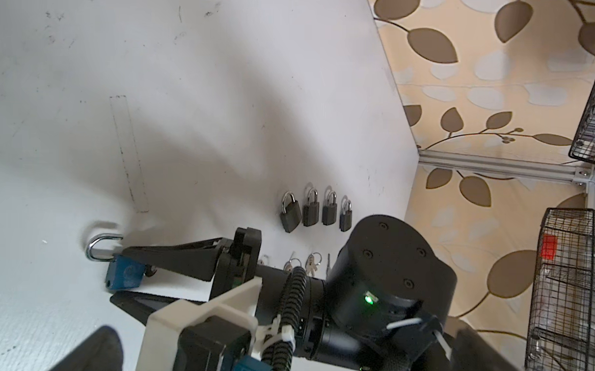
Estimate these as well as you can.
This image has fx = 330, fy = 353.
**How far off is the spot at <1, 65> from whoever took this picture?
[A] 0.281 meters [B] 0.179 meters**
B

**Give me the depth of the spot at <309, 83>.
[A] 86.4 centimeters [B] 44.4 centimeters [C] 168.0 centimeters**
B

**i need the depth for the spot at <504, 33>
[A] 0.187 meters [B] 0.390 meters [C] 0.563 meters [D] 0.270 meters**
C

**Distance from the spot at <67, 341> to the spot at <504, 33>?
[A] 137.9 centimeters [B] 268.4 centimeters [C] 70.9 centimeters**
C

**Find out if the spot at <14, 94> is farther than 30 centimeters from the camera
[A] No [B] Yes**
A

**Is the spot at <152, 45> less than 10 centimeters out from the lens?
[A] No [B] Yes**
A

